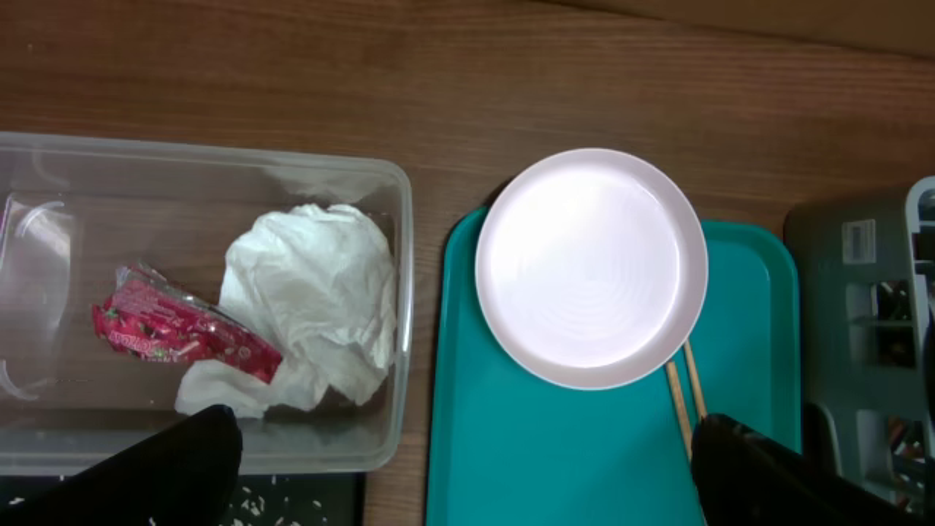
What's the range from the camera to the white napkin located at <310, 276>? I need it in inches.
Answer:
13.7 inches, roughly.
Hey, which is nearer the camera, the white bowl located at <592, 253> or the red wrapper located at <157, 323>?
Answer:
That's the red wrapper.
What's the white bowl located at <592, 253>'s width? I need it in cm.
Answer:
I'd say 18.6 centimetres.
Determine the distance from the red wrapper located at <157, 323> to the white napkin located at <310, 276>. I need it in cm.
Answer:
About 10.7 centimetres apart.
